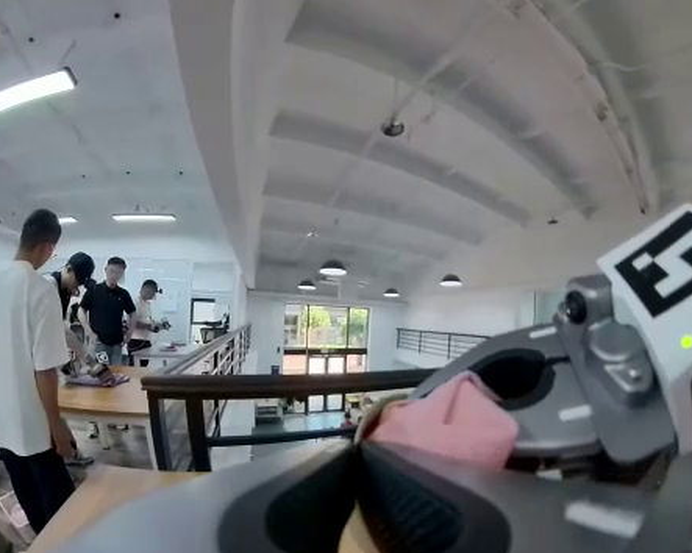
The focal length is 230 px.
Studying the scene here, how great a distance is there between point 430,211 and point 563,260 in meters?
3.54

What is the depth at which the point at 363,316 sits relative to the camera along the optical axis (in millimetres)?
8077

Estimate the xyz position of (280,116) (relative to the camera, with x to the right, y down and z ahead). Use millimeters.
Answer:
(-895, -2247, 3040)

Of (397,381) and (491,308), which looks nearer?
(397,381)

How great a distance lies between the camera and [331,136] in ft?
11.16

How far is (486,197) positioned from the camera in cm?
457.0

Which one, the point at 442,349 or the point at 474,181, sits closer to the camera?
the point at 474,181

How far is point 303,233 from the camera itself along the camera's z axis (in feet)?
20.56

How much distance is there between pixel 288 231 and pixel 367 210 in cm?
215.8

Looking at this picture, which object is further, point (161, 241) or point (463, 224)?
point (463, 224)

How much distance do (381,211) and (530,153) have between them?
10.376ft

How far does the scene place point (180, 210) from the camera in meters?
4.79

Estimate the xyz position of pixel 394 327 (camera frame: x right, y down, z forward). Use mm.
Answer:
(1739, 1788, 8170)

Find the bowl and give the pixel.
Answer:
(449, 425)

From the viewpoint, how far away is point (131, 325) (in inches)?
88.23

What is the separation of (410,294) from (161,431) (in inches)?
319.90

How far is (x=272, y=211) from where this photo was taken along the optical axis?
5.65 m

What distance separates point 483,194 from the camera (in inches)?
178.10
